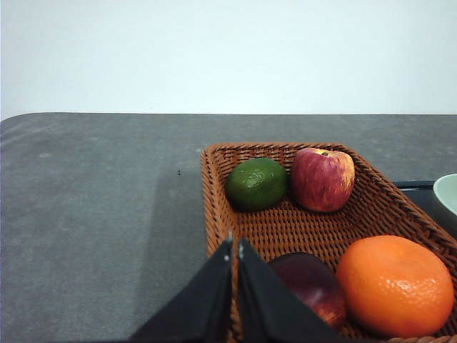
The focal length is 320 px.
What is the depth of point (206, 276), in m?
0.095
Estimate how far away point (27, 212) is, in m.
0.373
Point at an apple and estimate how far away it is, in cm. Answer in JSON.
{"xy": [323, 174], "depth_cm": 34.3}
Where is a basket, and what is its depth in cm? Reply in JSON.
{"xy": [376, 209], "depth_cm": 33.9}
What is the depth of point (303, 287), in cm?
20.3
